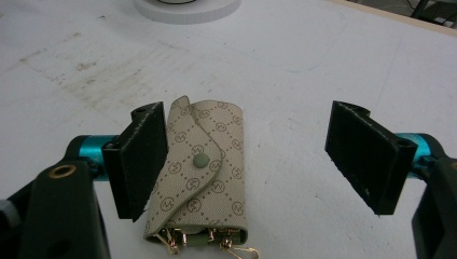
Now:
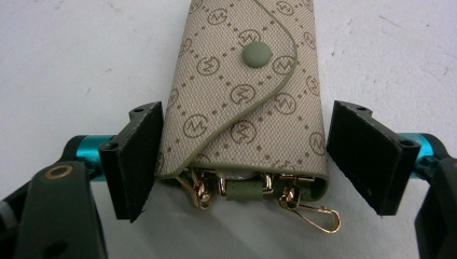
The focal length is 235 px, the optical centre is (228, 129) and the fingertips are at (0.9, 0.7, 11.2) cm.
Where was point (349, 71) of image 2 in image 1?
[268, 157]
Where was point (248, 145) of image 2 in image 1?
[196, 213]
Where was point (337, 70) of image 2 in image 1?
[261, 157]
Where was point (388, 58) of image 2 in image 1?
[293, 146]
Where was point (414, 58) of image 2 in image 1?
[309, 145]
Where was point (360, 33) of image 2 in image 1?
[276, 131]
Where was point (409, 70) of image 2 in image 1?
[305, 153]
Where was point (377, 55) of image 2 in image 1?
[286, 145]
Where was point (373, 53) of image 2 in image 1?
[283, 143]
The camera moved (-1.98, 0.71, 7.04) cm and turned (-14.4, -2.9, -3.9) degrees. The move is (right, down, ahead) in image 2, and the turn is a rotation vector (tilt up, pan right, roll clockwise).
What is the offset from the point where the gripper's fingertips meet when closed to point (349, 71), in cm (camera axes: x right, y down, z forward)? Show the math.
Same point in image 1: (268, 157)
Lens distortion: small
With the camera's turn undone = (268, 157) rotated by (14.4, 2.9, 3.9) degrees = (280, 101)
Disparity in x = 280 − 349 = -69 px
Pixels from centre = 280 − 228 = 52 px
Depth = (focal length × move right − pixels from centre × move ahead) ÷ disparity = (235 × (-1.98) − 52 × 7.04) ÷ (-69) = (-465.3 − 366.08) ÷ (-69) = -831.38 ÷ (-69) = 12.0 cm
Right of the camera = (x − centre x) × depth ÷ focal length = (349 − 228) × 12.0 ÷ 235 = 6.2 cm
Down from the camera = (y − centre y) × depth ÷ focal length = (71 − 129) × 12.0 ÷ 235 = -3.0 cm
Offset = (right, down, depth) − fingertips = (6.2, -3.0, 12.0) − (0.9, 0.7, 11.2) = (5.3, -3.7, 0.8) cm
Between the fingers? no
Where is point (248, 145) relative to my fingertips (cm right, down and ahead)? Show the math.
Same point in image 1: (196, 213)
Lens distortion: small
With the camera's turn undone = (196, 213) rotated by (14.4, 2.9, 3.9) degrees = (206, 149)
Disparity in x = 206 − 248 = -42 px
Pixels from centre = 206 − 228 = -22 px
Depth = (focal length × move right − pixels from centre × move ahead) ÷ disparity = (235 × (-1.98) − (-22) × 7.04) ÷ (-42) = (-465.3 − (-154.88)) ÷ (-42) = -310.42 ÷ (-42) = 7.4 cm
Right of the camera = (x − centre x) × depth ÷ focal length = (248 − 228) × 7.4 ÷ 235 = 0.6 cm
Down from the camera = (y − centre y) × depth ÷ focal length = (145 − 129) × 7.4 ÷ 235 = 0.5 cm
Offset = (right, down, depth) − fingertips = (0.6, 0.5, 7.4) − (0.9, 0.7, 11.2) = (-0.3, -0.2, -3.8) cm
Between the fingers? maybe
